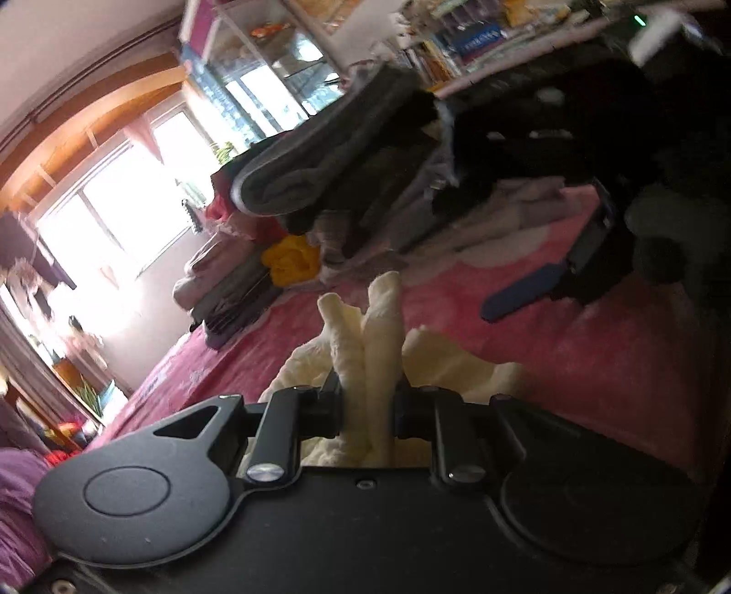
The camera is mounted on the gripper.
The depth of the pink flowered blanket at (594,357) is 6 inches.
The pink flowered blanket at (594,357) and the cream quilted garment at (457,366) are 3 inches apart.
The spot at pixel (109,354) and the spot at pixel (143,270) sit about 37 inches from each other.
The cream quilted garment at (457,366) is at a depth of 7 inches.
From where the picture was taken, the spot at pixel (544,107) is about 4 inches away.
